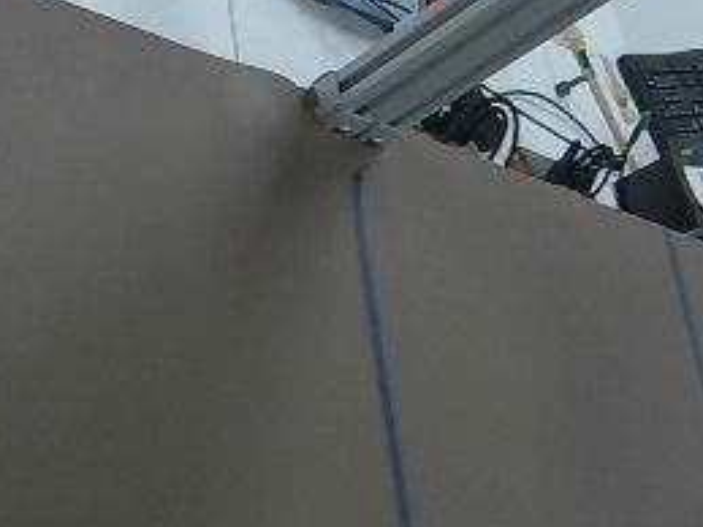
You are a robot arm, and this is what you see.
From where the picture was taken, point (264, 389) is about 70.7 centimetres away.
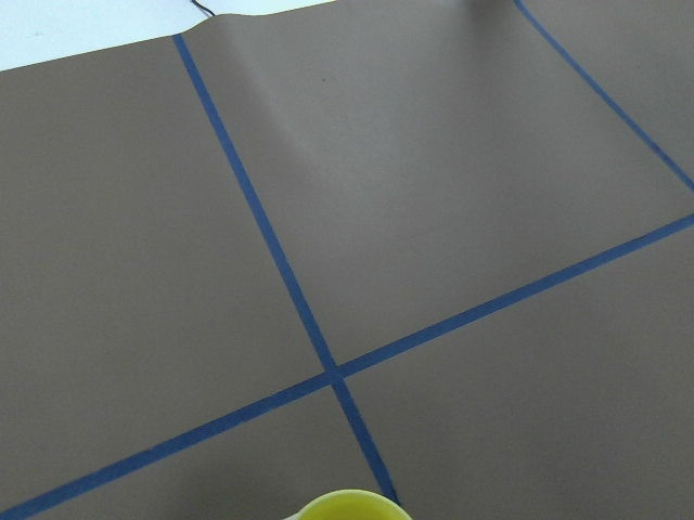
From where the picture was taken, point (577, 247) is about 44.1 centimetres away.
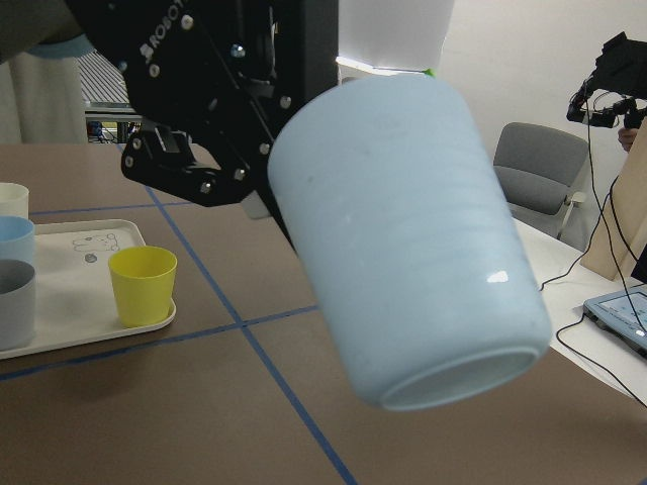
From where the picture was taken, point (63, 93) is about 155.3 centimetres away.
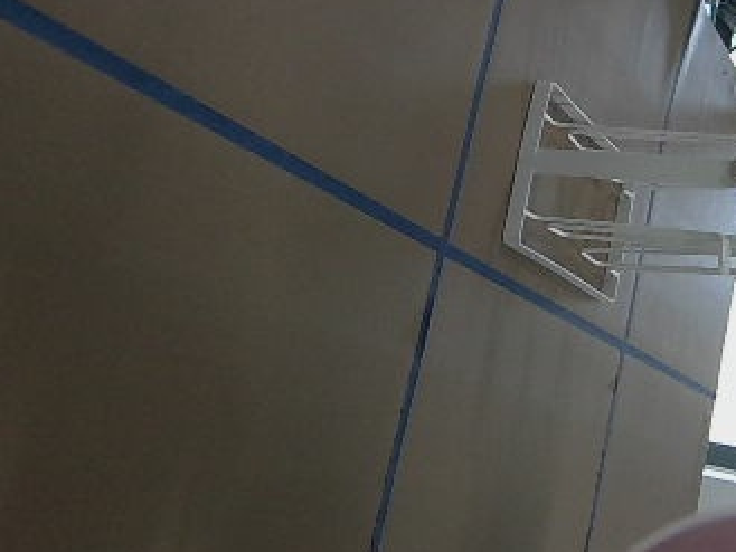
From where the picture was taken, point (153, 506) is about 50.6 centimetres away.
